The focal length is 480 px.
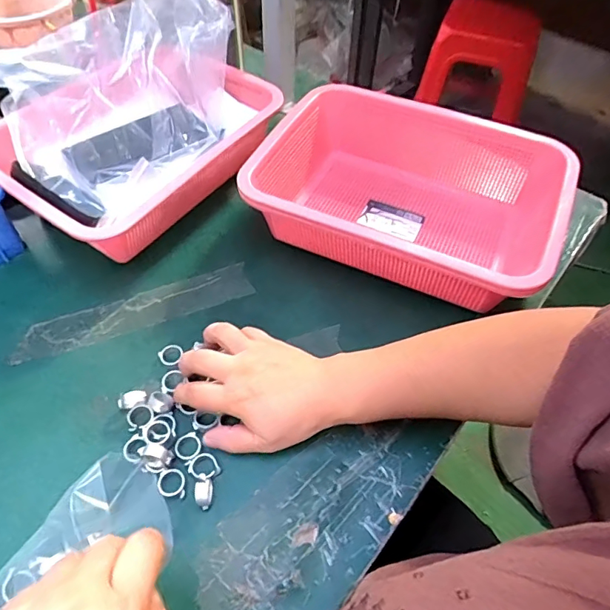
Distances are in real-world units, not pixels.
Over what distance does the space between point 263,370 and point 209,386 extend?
0.045 meters

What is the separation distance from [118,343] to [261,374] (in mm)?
167

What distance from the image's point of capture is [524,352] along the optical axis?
325mm

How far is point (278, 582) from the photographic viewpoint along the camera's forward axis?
0.341 m

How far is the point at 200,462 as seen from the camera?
0.385 metres

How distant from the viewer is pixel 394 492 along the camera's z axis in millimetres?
380

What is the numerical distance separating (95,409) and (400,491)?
10.54 inches

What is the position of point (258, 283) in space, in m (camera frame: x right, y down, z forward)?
(-0.048, -0.023, 0.501)

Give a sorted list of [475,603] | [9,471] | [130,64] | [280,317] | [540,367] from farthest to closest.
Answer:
[130,64], [280,317], [9,471], [540,367], [475,603]

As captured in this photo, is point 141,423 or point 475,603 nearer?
point 475,603

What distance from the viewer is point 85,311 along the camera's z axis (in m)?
0.480

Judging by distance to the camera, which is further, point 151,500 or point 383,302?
point 383,302

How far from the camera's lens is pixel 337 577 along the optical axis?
0.345 meters

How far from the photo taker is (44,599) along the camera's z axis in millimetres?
225

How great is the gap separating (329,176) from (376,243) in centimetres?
19.6

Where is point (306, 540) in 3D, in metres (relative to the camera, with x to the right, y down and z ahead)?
(0.001, 0.176, 0.357)

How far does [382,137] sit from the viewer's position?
1.945ft

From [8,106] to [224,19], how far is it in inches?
9.56

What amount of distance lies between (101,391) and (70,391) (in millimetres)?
27

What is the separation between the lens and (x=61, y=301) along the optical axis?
485mm

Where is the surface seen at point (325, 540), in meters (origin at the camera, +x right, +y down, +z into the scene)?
(0.015, 0.176, 0.358)

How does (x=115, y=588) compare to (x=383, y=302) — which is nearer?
(x=115, y=588)

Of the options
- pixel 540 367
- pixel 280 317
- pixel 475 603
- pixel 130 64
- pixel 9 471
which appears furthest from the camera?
pixel 130 64
